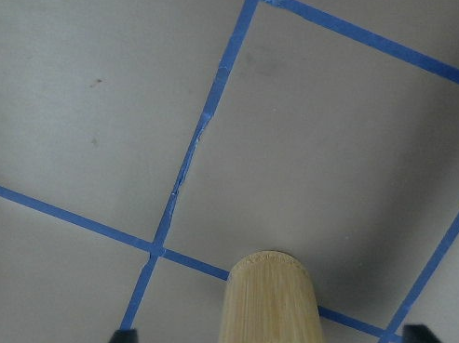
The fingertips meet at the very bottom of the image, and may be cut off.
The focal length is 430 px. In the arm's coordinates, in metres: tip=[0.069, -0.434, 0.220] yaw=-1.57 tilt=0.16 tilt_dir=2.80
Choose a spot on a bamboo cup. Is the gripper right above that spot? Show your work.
Bamboo cup: pixel (269, 303)
Spot straight below the gripper: (262, 181)
Gap right in the picture ≈ 0.003 m
Gap up in the picture ≈ -0.071 m
Picture right, in the arm's axes = (cos(yaw), sin(yaw)) = (cos(-1.57), sin(-1.57)) = (0.001, -1.000)
Picture up, in the arm's axes = (-sin(yaw), cos(yaw)) = (1.000, 0.001)
Move = gap right × picture right + gap up × picture up = 0.003 × (0.001, -1.000) + (-0.071) × (1.000, 0.001) = (-0.071, -0.003) m
New position = tip + move = (0.069, -0.434) + (-0.071, -0.003) = (-0.002, -0.437) m
Length of the move = √((-0.071)² + (-0.003)²) = 0.071 m
Lined up (within 0.02 m)? 0.071 ≥ 0.02, so no
